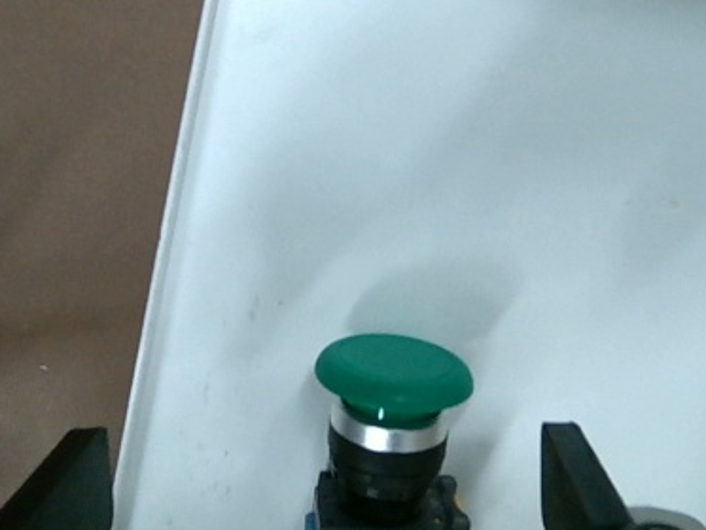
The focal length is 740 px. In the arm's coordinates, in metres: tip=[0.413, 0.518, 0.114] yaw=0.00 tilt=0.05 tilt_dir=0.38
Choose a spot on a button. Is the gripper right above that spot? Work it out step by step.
Button: pixel (394, 377)
Going straight down, the gripper lands at: (325, 416)
Offset right in the image ≈ 0.016 m
Offset up in the image ≈ 0.010 m
Image right, in the arm's axes = (cos(yaw), sin(yaw)) = (cos(0.00), sin(0.00)) = (1.000, 0.000)
Image up, in the arm's axes = (-sin(yaw), cos(yaw)) = (0.000, 1.000)
Move = offset right × image right + offset up × image up = 0.016 × (1.000, 0.000) + 0.010 × (0.000, 1.000) = (0.016, 0.010) m
Target = tip + move = (0.413, 0.518) + (0.016, 0.010) = (0.429, 0.528) m
Distance to move = √(0.016² + 0.010²) = 0.019 m
Lined up (within 0.02 m)? 0.019 < 0.02, so yes
